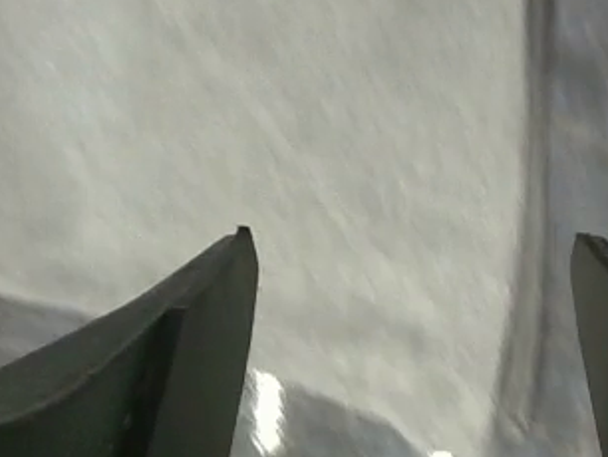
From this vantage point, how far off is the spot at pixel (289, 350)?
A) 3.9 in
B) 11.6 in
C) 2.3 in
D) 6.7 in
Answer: B
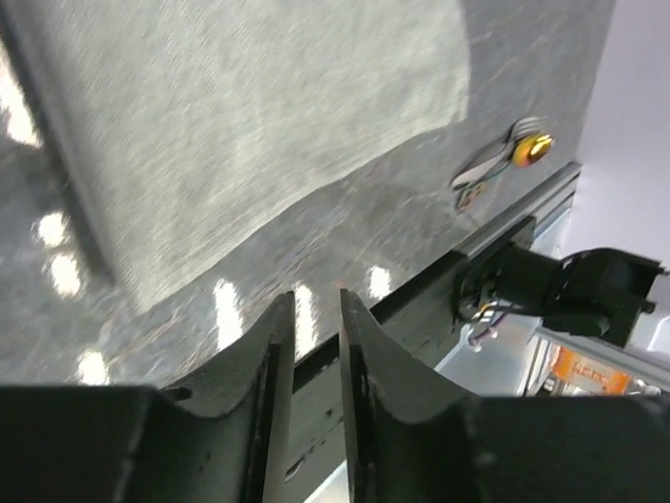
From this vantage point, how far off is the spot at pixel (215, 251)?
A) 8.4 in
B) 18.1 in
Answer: A
